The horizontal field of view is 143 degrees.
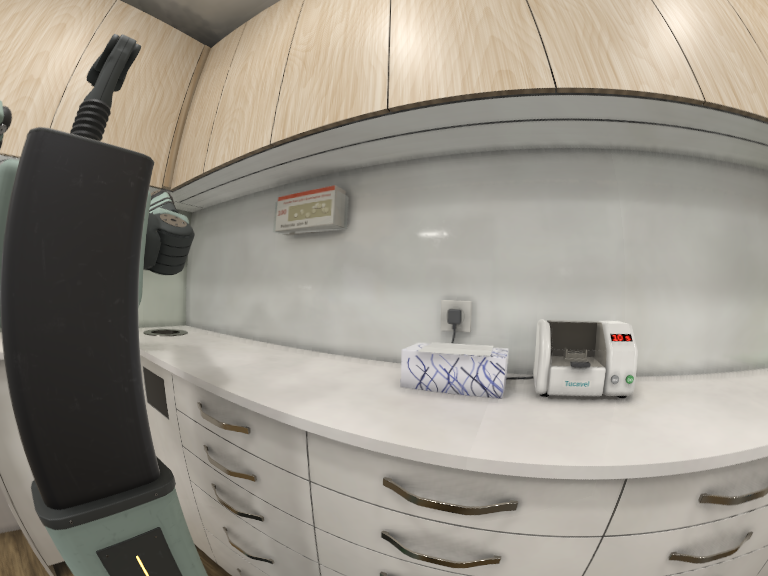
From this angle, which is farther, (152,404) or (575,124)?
(152,404)

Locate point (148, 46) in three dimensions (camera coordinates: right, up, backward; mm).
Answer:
(-1024, 1050, -750)

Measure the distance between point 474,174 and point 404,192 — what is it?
0.21 metres

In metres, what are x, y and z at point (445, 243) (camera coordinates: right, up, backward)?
(0.169, 0.123, -0.829)

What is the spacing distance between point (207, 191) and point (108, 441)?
45.40 inches

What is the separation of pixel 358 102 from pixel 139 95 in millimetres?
1023

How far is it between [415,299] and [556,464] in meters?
0.61

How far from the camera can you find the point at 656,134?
0.48 m

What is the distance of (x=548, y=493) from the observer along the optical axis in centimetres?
30.2

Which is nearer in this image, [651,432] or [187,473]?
[651,432]

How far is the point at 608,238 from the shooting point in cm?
63.6

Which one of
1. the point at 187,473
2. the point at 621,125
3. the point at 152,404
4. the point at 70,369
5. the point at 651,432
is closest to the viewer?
the point at 70,369

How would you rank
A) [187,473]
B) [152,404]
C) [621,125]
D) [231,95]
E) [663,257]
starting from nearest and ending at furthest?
[621,125], [663,257], [187,473], [152,404], [231,95]

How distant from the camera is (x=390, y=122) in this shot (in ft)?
2.18

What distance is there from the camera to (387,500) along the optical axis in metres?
0.40

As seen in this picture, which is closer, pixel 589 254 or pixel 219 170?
pixel 589 254

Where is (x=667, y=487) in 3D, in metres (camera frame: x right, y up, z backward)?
(0.385, -0.271, -0.223)

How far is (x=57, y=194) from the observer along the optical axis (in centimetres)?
17.1

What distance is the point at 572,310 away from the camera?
67.7 cm

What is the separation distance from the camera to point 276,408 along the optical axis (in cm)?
47.8

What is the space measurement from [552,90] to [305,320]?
97.2cm

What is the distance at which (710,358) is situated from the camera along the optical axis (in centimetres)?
47.8

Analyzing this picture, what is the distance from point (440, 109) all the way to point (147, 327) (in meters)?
1.53
